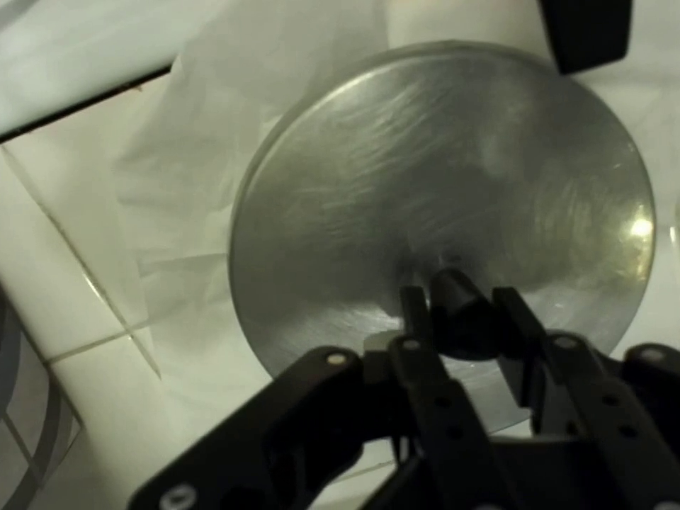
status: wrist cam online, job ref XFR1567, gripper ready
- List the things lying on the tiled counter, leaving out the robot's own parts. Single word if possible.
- Lid, paper
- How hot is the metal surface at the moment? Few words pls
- Can't tell from a photo
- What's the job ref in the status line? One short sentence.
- The job ref is XFR1567.
- Could you estimate how far the round metal lid at <435, 156> is from the camera?
- 163 mm from the camera.
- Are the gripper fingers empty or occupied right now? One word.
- Occupied
- What is the true 3D distance from the spot at pixel <293, 208> to the black knob at <465, 323>?
- About 66 mm.
